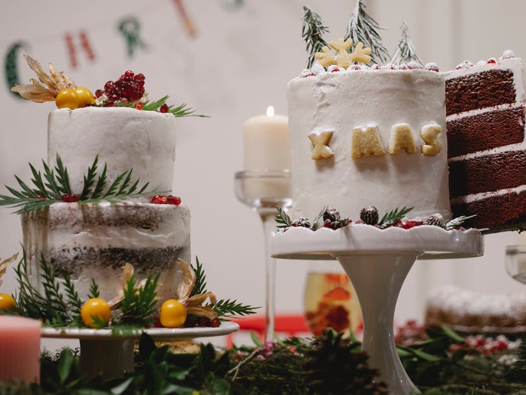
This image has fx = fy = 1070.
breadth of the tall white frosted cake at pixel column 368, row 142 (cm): 16.8
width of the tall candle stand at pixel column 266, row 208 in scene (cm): 7.0
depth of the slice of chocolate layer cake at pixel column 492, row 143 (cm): 121.8
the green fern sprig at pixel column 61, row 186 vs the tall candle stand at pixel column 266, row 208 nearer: green fern sprig
